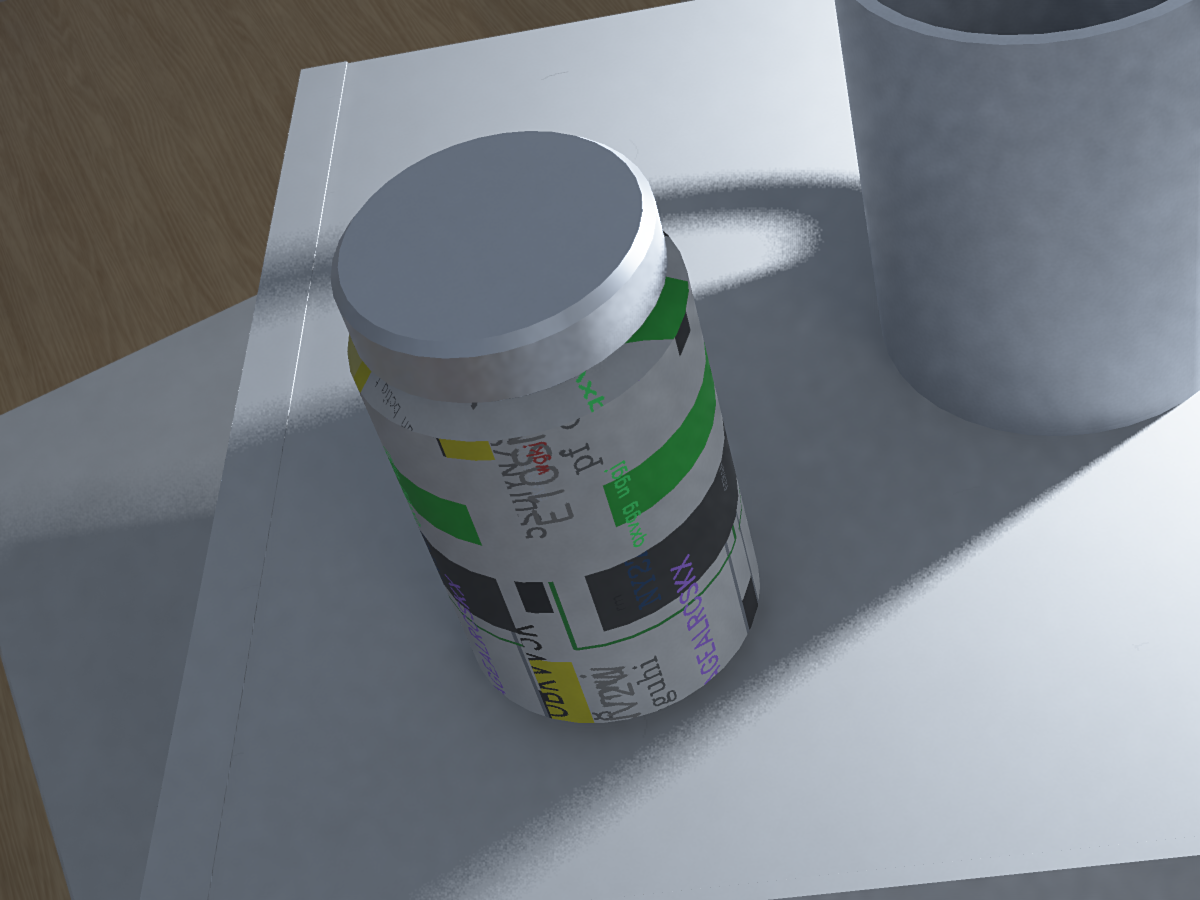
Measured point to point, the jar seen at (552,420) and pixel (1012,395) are 14 centimeters apart.
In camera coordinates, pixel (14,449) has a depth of 121 centimeters.
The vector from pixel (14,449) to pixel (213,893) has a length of 88 centimeters.
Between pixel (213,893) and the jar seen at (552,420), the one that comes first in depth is the jar seen at (552,420).
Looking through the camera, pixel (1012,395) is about 41 centimeters away.
